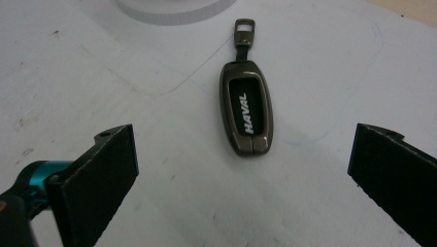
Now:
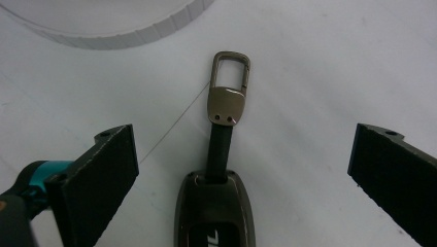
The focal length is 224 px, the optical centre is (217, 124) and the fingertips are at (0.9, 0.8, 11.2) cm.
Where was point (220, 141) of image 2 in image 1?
[242, 51]
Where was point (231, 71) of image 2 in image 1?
[245, 28]
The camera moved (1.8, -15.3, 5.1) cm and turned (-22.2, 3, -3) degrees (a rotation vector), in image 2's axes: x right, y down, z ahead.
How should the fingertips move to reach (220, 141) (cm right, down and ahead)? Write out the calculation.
Match in image 1: (242, 51)
Lens distortion: small
Without the rotation = (242, 51) rotated by (22.2, -3, 3) degrees = (242, -63)
Disparity in y = -63 - 141 = -204 px
Pixels from centre = -63 - 124 = -187 px
Depth = (focal length * move down - pixels from centre * move ahead) / disparity = (224 * (-15.3) - (-187) * 5.1) / (-204) = (-3427.2 - (-953.7)) / (-204) = -2473.5 / (-204) = 12.1 cm
Right of the camera = (x - centre x) * depth / focal length = (220 - 217) * 12.1 / 224 = 0.2 cm
Down from the camera = (y - centre y) * depth / focal length = (141 - 124) * 12.1 / 224 = 0.9 cm
From the fingertips = (right, down, depth) - fingertips = (0.2, 0.9, 12.1) - (0.9, 0.8, 11.2) = (-0.7, 0.1, 0.9) cm
If I closed now, would that point be between the fingertips? maybe
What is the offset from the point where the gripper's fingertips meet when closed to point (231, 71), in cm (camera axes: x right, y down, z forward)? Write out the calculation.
Match in image 1: (245, 28)
Lens distortion: small
Without the rotation = (245, 28) rotated by (22.2, -3, 3) degrees = (249, -100)
Disparity in y = -100 - 71 = -171 px
Pixels from centre = -100 - 124 = -224 px
Depth = (focal length * move down - pixels from centre * move ahead) / disparity = (224 * (-15.3) - (-224) * 5.1) / (-171) = (-3427.2 - (-1142.4)) / (-171) = -2284.8 / (-171) = 13.4 cm
Right of the camera = (x - centre x) * depth / focal length = (231 - 217) * 13.4 / 224 = 0.8 cm
Down from the camera = (y - centre y) * depth / focal length = (71 - 124) * 13.4 / 224 = -3.2 cm
From the fingertips = (right, down, depth) - fingertips = (0.8, -3.2, 13.4) - (0.9, 0.8, 11.2) = (-0.1, -4.0, 2.2) cm
If I closed now, would that point be between the fingertips? no
